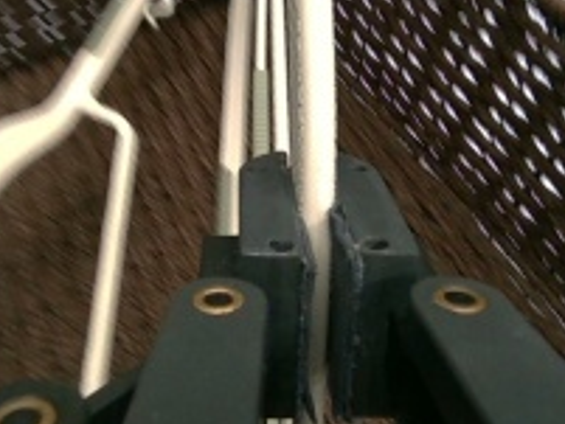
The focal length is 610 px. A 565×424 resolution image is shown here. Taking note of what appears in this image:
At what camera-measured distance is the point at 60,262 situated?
263 mm

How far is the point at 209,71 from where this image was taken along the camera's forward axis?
325mm

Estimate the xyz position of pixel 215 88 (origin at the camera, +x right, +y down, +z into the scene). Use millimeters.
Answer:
(-36, -66, 319)

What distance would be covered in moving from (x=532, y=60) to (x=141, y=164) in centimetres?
17.5

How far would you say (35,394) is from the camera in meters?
0.061

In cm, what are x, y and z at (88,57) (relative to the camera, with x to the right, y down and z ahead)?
(-10.6, -8.4, 32.0)

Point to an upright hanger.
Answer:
[310,43]

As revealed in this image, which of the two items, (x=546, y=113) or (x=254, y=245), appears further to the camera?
(x=546, y=113)

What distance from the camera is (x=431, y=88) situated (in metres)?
0.273

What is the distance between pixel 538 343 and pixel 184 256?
21.6 centimetres

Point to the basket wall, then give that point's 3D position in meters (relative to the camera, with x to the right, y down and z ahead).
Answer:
(555,113), at (0.096, -0.035, 0.220)

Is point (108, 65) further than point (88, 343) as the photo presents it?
Yes

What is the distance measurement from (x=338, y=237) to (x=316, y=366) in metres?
0.021

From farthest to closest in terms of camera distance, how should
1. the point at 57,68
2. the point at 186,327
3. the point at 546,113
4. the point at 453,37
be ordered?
1. the point at 57,68
2. the point at 453,37
3. the point at 546,113
4. the point at 186,327

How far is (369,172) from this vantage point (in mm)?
105

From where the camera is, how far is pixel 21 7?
0.288 meters

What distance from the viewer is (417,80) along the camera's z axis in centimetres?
27.8

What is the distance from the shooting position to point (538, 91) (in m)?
0.222
